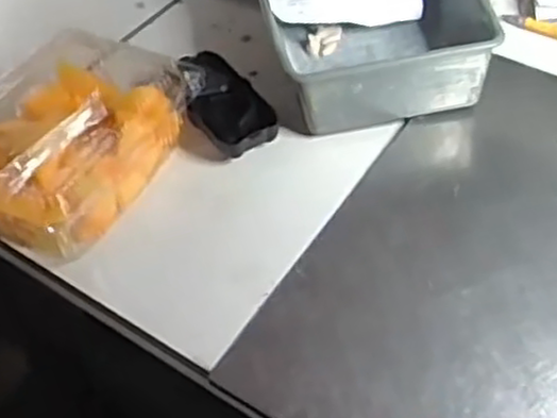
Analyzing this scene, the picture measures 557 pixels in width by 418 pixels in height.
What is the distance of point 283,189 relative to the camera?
548 millimetres

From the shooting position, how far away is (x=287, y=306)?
1.566 feet

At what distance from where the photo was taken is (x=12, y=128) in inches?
21.56

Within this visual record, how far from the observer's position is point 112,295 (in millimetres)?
500

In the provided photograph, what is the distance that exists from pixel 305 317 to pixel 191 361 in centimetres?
7.4

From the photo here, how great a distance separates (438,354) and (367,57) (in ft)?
0.907

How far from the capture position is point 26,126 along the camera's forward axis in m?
0.553

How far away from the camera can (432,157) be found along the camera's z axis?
0.547m

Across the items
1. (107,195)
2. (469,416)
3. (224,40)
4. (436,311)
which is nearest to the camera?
(469,416)

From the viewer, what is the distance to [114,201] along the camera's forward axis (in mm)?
526

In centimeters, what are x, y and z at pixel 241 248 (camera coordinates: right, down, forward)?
(-2.5, 2.7, 52.4)

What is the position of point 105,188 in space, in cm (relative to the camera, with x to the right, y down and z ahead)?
(-11.8, -1.4, 52.3)

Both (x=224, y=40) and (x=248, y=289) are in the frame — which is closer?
(x=248, y=289)

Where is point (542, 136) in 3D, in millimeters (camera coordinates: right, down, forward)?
(195, -53, 552)

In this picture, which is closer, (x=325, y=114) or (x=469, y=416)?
(x=469, y=416)

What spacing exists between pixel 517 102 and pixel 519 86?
24mm

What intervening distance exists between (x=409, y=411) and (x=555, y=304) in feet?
0.374

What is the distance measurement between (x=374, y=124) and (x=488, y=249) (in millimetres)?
144

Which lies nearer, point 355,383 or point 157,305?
point 355,383

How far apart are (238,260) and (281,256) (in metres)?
0.030

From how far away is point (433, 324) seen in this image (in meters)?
0.461

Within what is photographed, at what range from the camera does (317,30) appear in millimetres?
642

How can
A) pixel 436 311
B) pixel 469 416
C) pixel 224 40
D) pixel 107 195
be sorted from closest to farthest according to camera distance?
pixel 469 416
pixel 436 311
pixel 107 195
pixel 224 40
